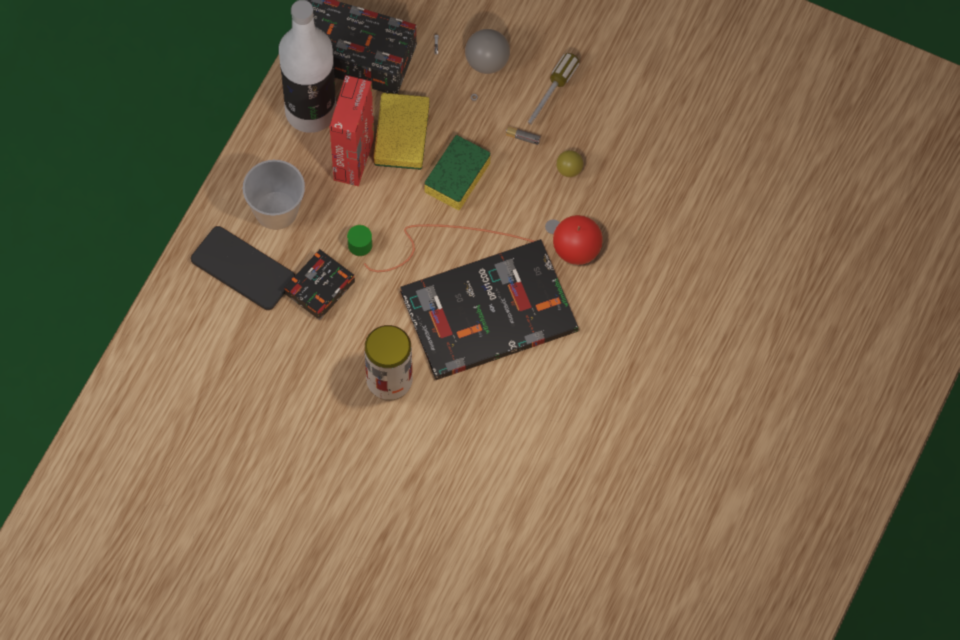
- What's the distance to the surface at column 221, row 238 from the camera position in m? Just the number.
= 4.84
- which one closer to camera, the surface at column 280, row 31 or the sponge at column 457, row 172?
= sponge at column 457, row 172
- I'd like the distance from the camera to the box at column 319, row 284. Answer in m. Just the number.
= 4.79
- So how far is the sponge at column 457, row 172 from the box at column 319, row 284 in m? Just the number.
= 0.26
